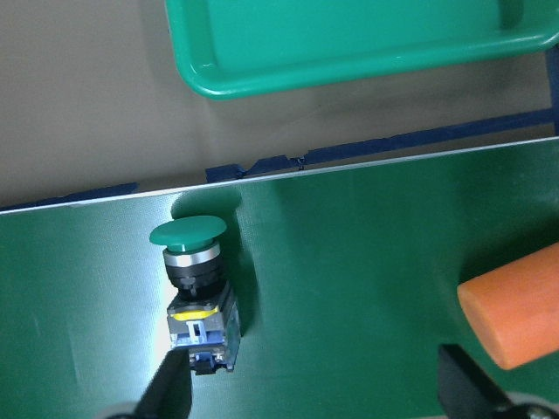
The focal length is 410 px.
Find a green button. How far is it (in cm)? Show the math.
Position in the image: (190, 233)
Edges: (150, 241), (225, 228)
Size in pixels = sqrt((225 - 150)^2 + (241 - 228)^2) = 76 px
Physical size: about 3.9 cm
Distance = focal length * physical size / size in pixels = 410 * 3.9 / 76 = 21.0 cm
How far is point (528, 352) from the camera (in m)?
0.188
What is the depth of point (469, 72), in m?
0.274
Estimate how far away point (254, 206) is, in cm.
22.6
